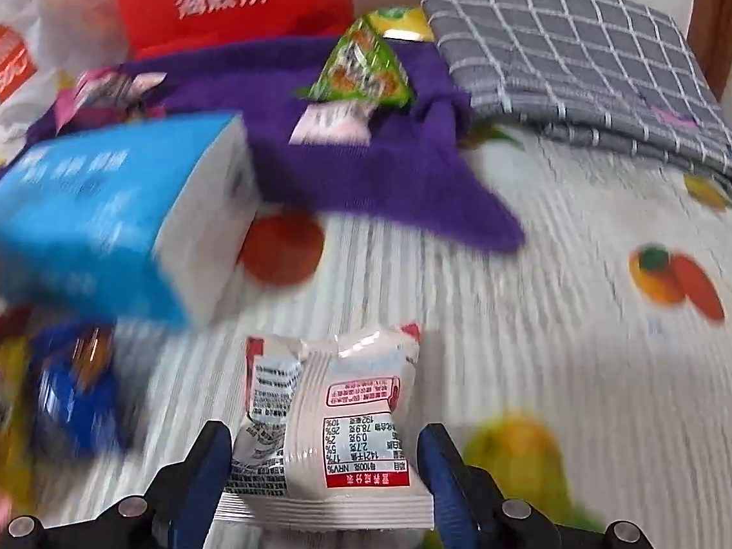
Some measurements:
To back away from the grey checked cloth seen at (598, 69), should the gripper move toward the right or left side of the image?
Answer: Left
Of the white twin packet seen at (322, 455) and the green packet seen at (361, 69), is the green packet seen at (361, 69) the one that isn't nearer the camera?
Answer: Yes
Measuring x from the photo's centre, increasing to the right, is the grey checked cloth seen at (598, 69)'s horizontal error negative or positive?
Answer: Positive
